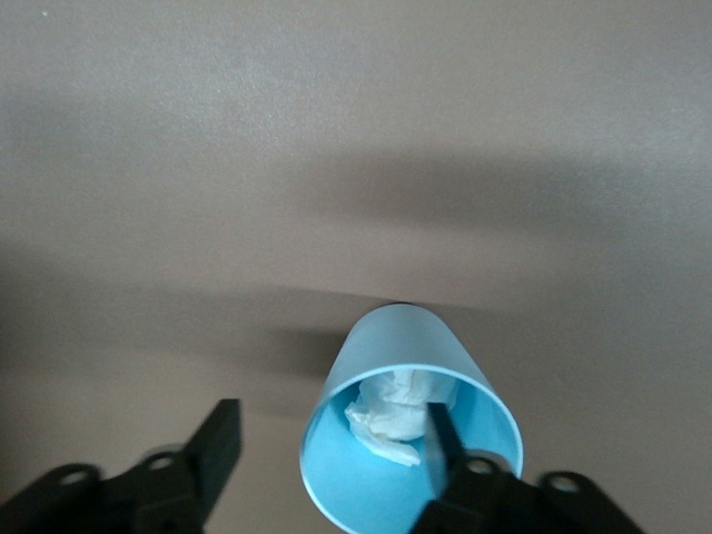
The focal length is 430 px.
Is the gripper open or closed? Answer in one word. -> Open
Please report the distance between the lens and point column 297, row 244. (in inches) Tell me briefly. -> Looks like 8.3 inches.
depth of the crumpled white wad at column 389, row 415
(in inches) Tell me briefly. -> It's about 7.3 inches away.
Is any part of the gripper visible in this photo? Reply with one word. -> Yes
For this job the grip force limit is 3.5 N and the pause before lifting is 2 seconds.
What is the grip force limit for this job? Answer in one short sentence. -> The grip force limit is 3.5 N.
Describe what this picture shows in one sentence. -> A light blue cup with a crumpled white wad inside lies on its side on a plain greyish surface, with two black gripper fingers at the bottom of the view.
Along the viewing direction, how far away is point column 329, row 39? (in inches) Tell me briefly. -> That's 7.3 inches.
Quick one: depth of point column 169, row 117? (in inches) Tell me briefly. -> Maybe 7.7 inches.
